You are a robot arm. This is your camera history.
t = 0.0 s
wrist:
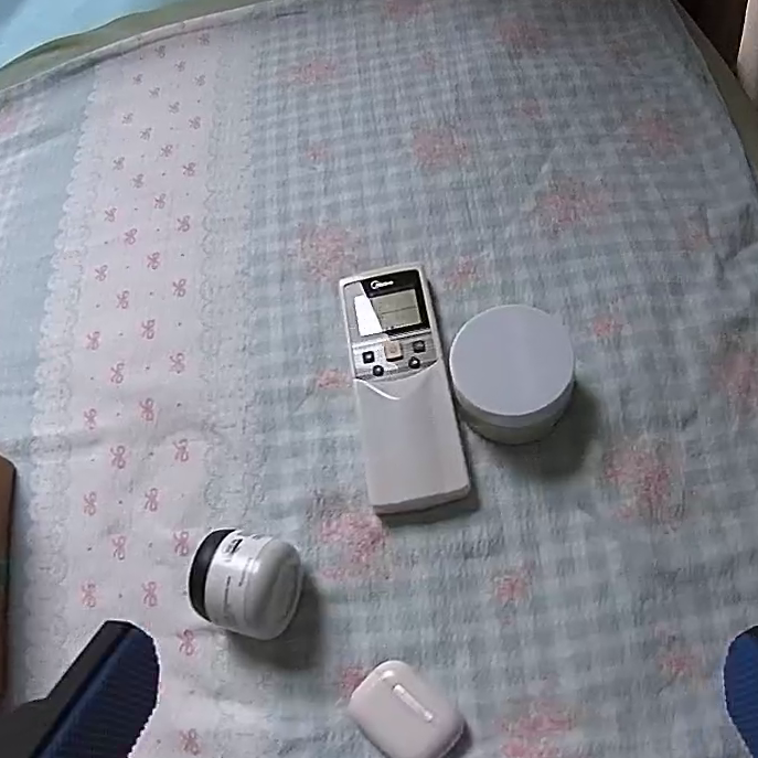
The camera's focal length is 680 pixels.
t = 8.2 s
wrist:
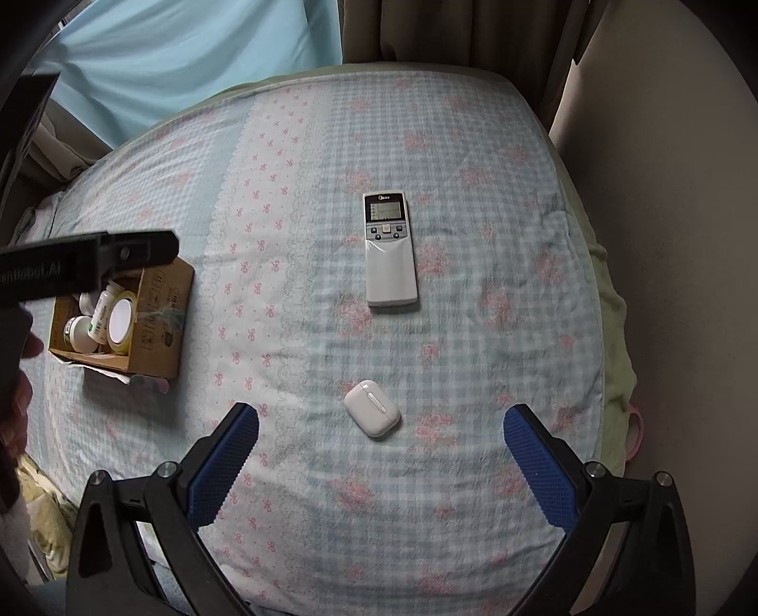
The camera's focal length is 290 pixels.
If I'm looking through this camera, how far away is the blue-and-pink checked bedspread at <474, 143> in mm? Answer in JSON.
{"value_mm": 381}
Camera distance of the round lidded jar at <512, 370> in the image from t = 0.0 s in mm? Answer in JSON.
{"value_mm": 361}
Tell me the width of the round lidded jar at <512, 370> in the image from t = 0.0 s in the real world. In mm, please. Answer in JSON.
{"value_mm": 68}
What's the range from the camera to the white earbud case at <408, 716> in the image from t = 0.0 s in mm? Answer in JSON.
{"value_mm": 326}
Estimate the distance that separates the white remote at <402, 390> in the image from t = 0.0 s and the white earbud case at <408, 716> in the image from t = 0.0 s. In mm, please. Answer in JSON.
{"value_mm": 181}
